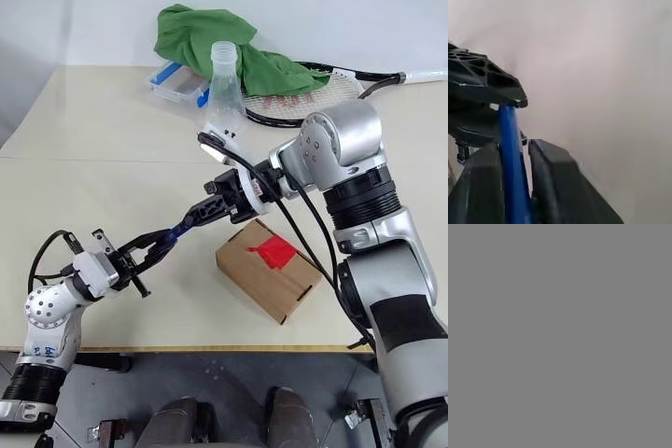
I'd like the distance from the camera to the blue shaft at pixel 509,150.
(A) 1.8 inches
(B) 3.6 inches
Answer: (B)
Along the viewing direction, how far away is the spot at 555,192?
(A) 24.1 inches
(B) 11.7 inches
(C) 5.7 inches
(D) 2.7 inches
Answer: (D)
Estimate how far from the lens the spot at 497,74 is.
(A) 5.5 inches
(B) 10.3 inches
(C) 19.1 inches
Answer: (A)
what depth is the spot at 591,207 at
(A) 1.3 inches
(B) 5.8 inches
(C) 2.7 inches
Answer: (C)
